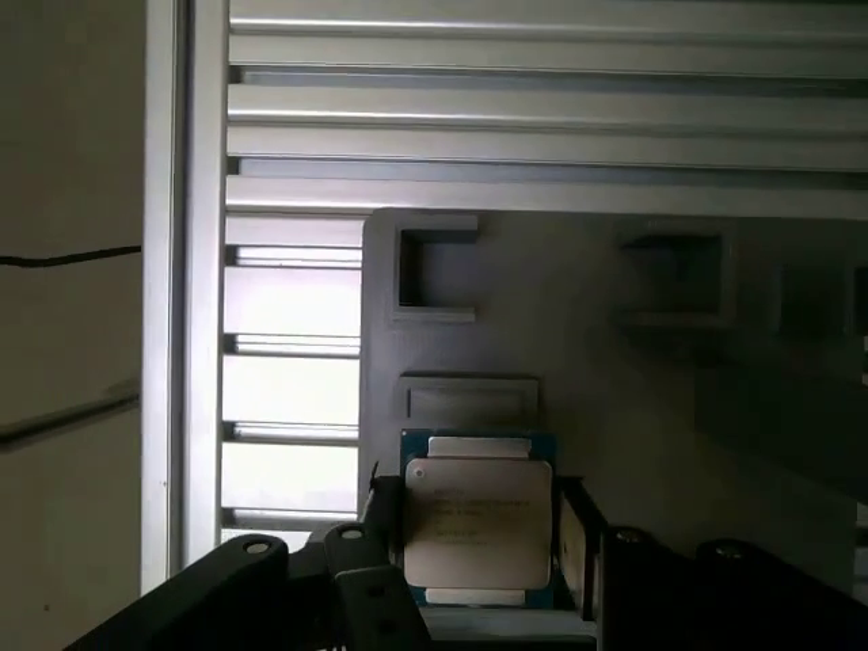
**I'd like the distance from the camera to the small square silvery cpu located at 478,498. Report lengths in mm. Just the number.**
153

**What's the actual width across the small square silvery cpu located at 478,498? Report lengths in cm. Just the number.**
4.2

